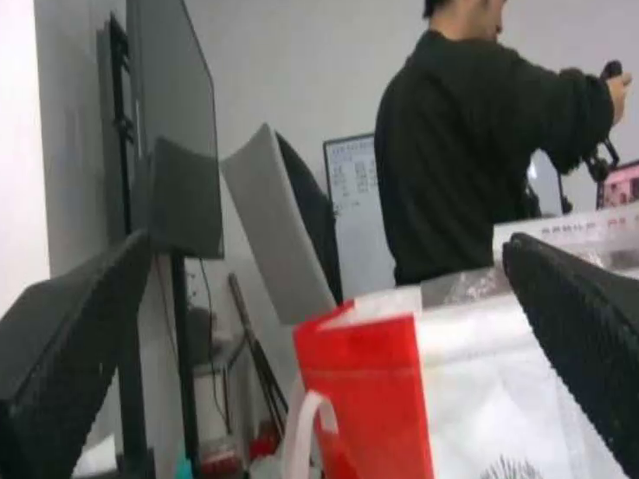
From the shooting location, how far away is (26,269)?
78.1 cm

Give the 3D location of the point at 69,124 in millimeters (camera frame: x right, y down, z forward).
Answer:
(-556, -192, 893)

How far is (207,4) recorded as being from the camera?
283.9 cm

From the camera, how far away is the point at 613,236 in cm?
43.2

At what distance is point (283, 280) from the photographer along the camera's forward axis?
202.2 cm

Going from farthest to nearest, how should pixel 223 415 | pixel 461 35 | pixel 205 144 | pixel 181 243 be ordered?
pixel 223 415, pixel 205 144, pixel 461 35, pixel 181 243

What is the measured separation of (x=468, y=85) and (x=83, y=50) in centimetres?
92.9

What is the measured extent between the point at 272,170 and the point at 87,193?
2.575 ft

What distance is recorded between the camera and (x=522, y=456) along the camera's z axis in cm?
25.7

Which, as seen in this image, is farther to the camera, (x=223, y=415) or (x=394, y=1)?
(x=394, y=1)

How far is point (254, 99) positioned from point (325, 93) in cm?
48.4

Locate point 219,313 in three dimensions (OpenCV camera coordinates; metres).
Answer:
(-0.660, 0.365, 2.708)

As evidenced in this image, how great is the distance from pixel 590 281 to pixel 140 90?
82.4 centimetres

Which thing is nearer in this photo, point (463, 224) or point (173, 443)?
point (463, 224)

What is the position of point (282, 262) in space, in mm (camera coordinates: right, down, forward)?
(-175, 81, 1930)

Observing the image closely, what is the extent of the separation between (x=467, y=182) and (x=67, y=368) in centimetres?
106.8

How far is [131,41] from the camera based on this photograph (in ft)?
2.554

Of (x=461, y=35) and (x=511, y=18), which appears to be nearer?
(x=461, y=35)

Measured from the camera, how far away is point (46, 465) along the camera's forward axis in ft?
0.226

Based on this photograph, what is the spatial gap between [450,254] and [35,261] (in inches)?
36.43

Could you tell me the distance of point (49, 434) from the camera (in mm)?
69

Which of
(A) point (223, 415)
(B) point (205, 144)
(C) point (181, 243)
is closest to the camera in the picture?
(C) point (181, 243)

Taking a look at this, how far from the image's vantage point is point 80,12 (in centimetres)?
97.8
